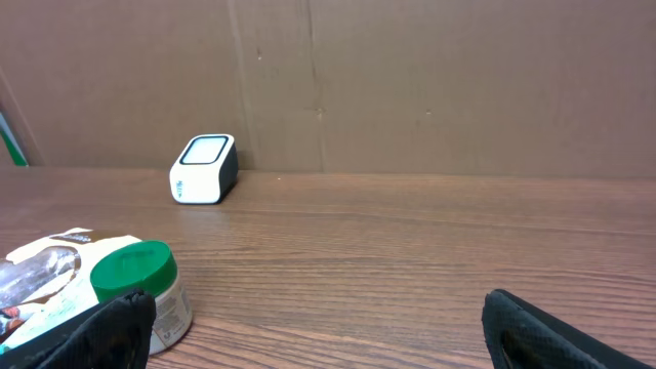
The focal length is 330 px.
What depth does the camera see the surface at (349, 347) at? Round it. Say it as you would aloud.
Answer: twenty-nine centimetres
Judge whether the cardboard wall near (410, 82) lies more than 30 centimetres away from the camera. Write 1 for yes and 0 for no.
Answer: 1
Estimate the camera's range to the green-lidded jar near (135, 264). Round it. Say it as you would aloud.
Answer: twenty-nine centimetres
i need the depth for the white barcode scanner near (203, 169)
Round it. Say it as you would aloud.
Answer: fifty-five centimetres
Work out how far the surface at (23, 220) is from the camera's viewpoint. Round it. Say it as you would aloud.
Answer: fifty-seven centimetres
In this image, which is closer: the surface at (411, 105) or the surface at (94, 63)?
Answer: the surface at (411, 105)
Depth to the surface at (50, 262), please. Round it. Say it as you would aloud.
Answer: forty centimetres
